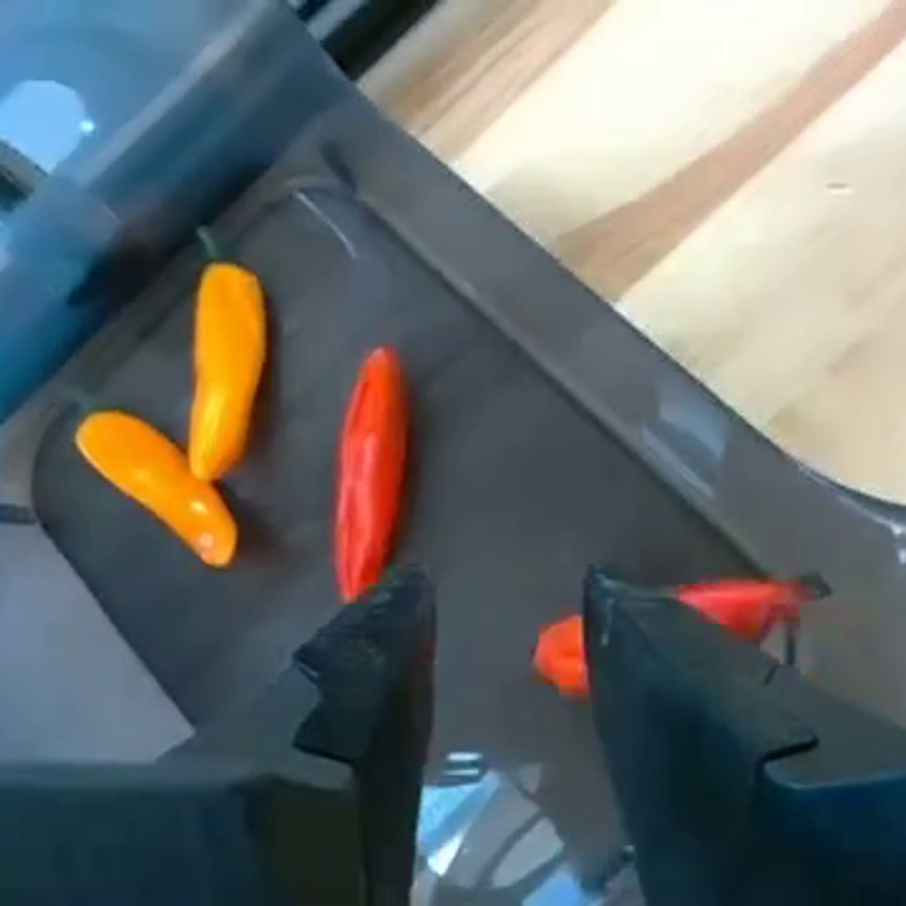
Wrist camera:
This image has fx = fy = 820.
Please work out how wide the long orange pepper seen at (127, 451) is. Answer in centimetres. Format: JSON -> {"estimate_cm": 1.5}
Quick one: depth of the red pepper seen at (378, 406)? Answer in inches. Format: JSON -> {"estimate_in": 7.3}
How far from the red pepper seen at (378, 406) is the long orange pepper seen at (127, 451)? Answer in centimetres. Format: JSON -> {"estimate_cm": 6.2}
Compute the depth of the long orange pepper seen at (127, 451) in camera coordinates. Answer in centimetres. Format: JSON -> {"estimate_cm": 19.4}
